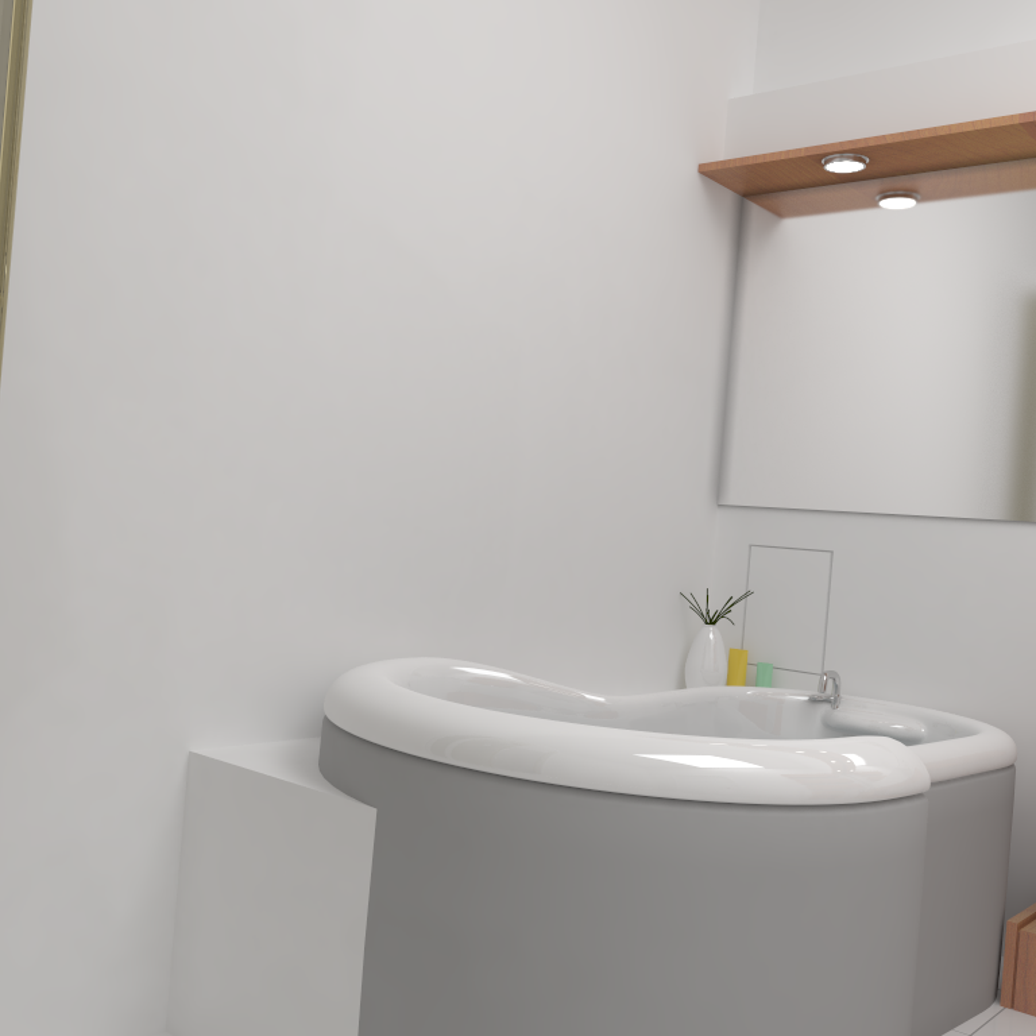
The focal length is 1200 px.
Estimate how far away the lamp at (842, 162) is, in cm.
304.1
